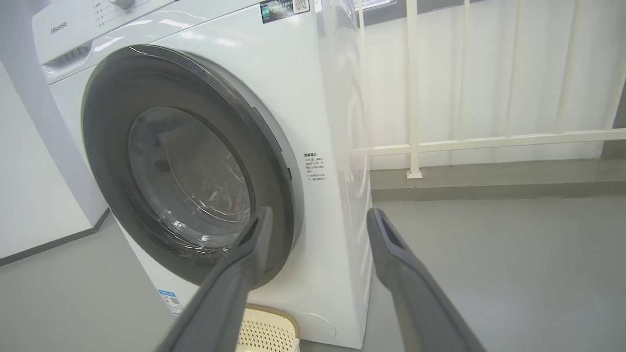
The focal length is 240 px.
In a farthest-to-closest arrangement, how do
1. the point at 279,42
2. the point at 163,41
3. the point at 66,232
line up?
1. the point at 66,232
2. the point at 163,41
3. the point at 279,42

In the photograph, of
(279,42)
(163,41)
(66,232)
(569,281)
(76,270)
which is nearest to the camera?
(279,42)

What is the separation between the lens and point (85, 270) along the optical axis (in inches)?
41.34

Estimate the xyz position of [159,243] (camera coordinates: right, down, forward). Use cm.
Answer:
(-33.7, 15.5, 52.5)

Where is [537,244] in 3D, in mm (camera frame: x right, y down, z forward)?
(699, 218, 713)

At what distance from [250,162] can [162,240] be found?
33.6 centimetres

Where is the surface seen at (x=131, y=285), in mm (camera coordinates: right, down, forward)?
(-683, 424, 885)

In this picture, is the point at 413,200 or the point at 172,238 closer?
the point at 172,238

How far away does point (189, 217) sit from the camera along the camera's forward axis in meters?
0.553

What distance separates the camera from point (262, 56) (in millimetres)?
326

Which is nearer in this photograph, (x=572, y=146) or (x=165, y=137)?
(x=165, y=137)

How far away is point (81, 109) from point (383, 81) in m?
0.983

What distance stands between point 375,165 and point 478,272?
64.0 cm

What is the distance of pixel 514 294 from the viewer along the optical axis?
0.582 metres

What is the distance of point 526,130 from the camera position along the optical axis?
0.958 m

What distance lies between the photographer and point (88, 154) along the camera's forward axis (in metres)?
0.474

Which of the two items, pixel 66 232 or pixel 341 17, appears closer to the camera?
pixel 341 17

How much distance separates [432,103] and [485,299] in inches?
29.83

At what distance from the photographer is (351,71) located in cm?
49.2

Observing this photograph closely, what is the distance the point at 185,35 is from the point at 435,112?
38.99 inches

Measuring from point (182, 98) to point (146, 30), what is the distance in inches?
5.08

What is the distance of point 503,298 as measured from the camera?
576 millimetres

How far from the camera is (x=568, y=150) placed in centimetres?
98.4
